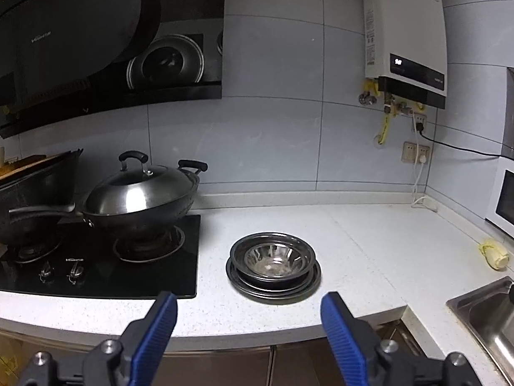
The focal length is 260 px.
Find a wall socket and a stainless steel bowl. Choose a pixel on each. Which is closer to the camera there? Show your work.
Wall socket: pixel (410, 147), depth ≈ 88.3 cm
Stainless steel bowl: pixel (265, 257), depth ≈ 57.3 cm
Compare the depths: 57.3 < 88.3
Answer: stainless steel bowl
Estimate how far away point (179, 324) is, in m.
0.421
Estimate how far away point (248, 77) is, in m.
0.710
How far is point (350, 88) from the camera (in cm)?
75.9
